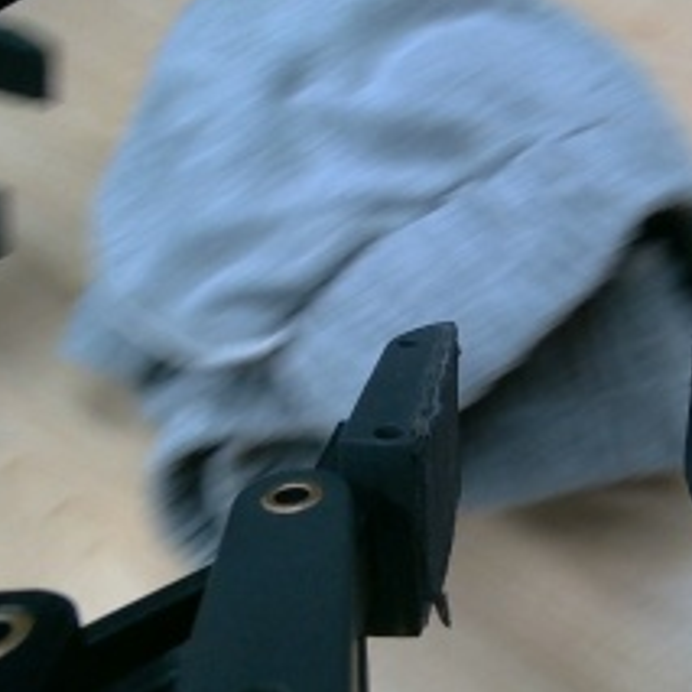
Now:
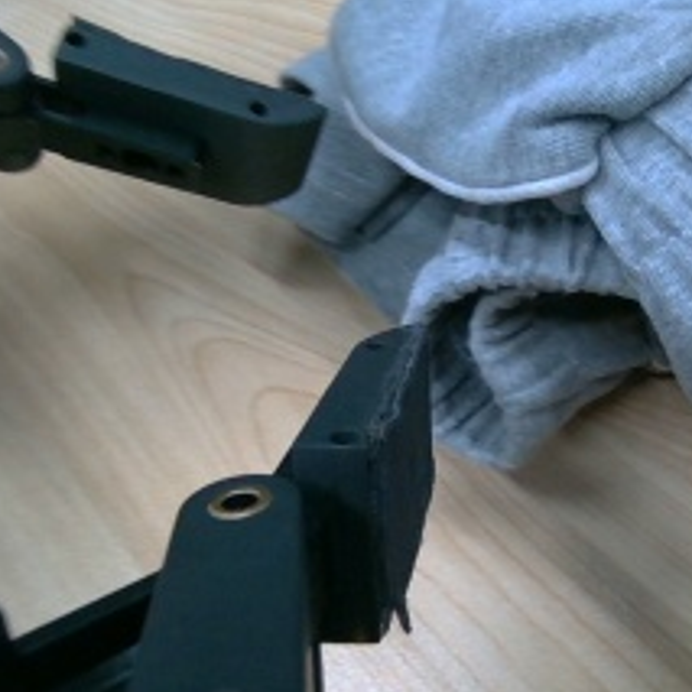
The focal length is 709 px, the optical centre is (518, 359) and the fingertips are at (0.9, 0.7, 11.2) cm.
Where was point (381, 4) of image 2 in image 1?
[121, 193]
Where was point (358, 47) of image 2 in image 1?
[106, 227]
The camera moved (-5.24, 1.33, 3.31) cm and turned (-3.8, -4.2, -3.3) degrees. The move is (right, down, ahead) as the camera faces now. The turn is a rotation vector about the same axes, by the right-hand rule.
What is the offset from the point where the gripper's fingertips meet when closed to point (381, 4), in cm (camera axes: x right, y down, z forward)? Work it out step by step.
In image 1: (121, 193)
Lens distortion: small
Corrected for the turn = (121, 193) rotated by (3.8, 4.2, 3.3) degrees = (191, 129)
Parallax in x = 191 - 381 = -190 px
Pixels from centre = 191 - 518 = -327 px
Depth = (focal length * move right - pixels from centre * move ahead) / parallax = (709 * (-5.24) - (-327) * 3.31) / (-190) = (-3715.16 - (-1082.37)) / (-190) = -2632.79 / (-190) = 13.9 cm
Right of the camera = (x - centre x) * depth / focal length = (381 - 518) * 13.9 / 709 = -2.7 cm
Down from the camera = (y - centre y) * depth / focal length = (4 - 359) * 13.9 / 709 = -7.0 cm
Offset = (right, down, depth) - fingertips = (-2.7, -7.0, 13.9) - (0.9, 0.7, 11.2) = (-3.6, -7.7, 2.7) cm
Between the fingers? no
